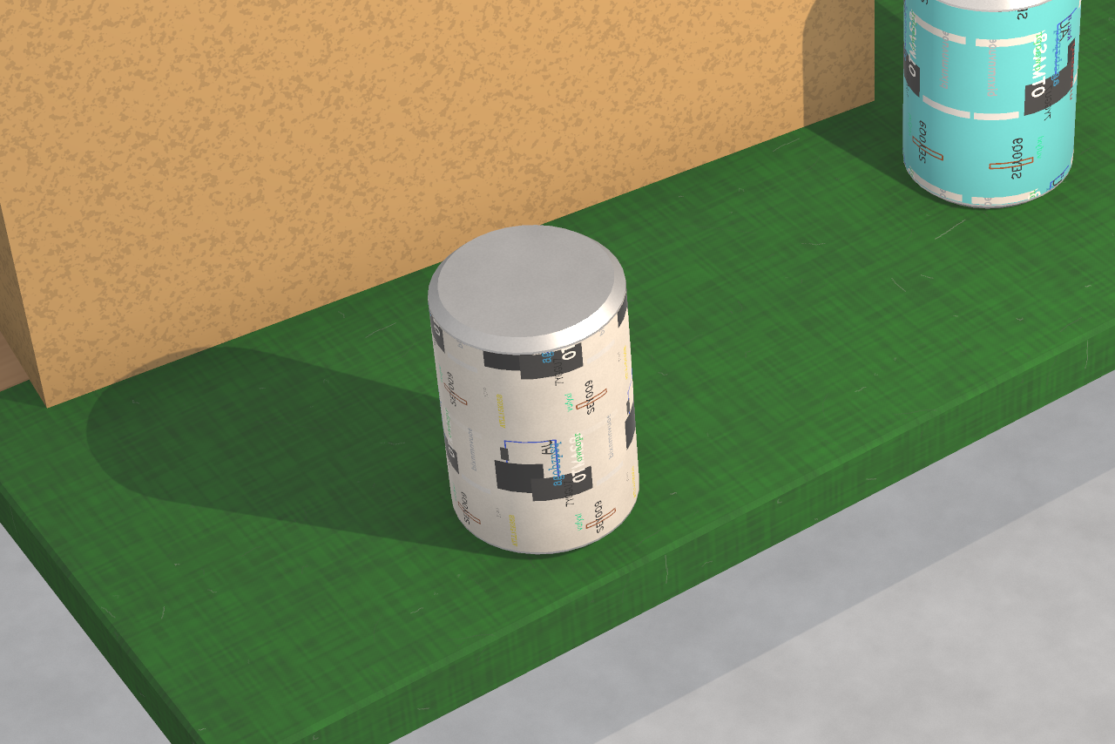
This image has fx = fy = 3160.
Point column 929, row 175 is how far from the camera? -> 1.36 meters.
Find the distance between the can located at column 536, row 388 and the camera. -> 1.16 meters.
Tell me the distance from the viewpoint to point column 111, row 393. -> 1.31 meters.
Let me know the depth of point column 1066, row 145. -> 1.36 meters.
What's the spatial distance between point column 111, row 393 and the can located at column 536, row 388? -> 0.23 meters.
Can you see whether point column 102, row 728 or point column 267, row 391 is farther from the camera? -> Point column 102, row 728.
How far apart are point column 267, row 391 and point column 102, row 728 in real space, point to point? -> 0.99 meters.
